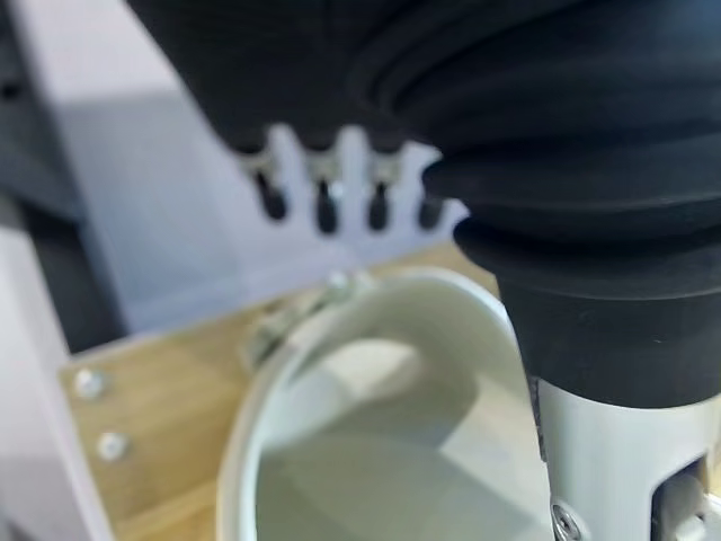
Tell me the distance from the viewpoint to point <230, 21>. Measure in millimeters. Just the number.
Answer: 63
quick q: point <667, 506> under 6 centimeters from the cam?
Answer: No
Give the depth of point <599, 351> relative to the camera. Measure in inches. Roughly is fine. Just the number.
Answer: 3
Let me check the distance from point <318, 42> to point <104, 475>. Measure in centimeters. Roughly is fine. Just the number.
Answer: 18
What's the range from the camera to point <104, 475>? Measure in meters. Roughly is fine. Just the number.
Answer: 0.15
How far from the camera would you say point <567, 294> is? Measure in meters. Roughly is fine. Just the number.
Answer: 0.06
